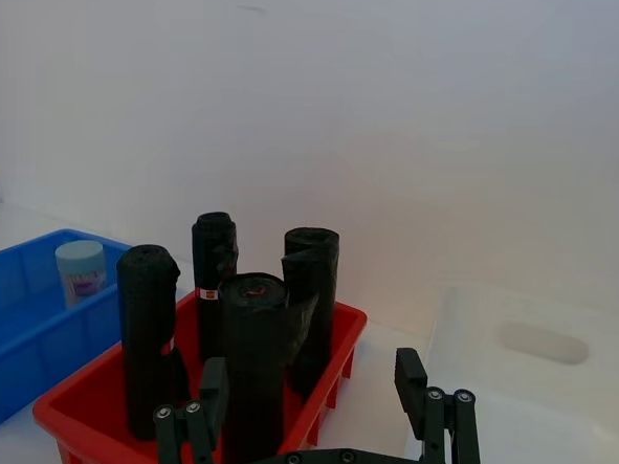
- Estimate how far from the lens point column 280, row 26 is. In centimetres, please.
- Looks like 45.6 centimetres.
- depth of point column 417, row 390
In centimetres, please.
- 14.6 centimetres from the camera.
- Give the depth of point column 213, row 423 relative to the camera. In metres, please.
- It's 0.140 metres away.
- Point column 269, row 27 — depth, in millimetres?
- It's roughly 461 millimetres from the lens.
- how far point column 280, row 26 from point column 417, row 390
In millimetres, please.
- Straight line: 426 millimetres.
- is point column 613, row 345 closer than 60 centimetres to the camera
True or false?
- true
